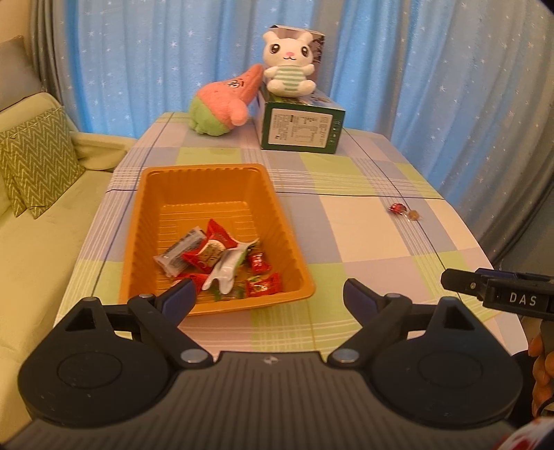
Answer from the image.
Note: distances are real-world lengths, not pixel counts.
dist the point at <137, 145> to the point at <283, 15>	66cm
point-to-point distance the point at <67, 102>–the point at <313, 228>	141cm
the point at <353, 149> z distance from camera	72cm
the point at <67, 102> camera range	95cm
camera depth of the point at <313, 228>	45cm
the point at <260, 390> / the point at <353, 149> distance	76cm
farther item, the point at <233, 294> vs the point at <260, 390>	The point at <233, 294>
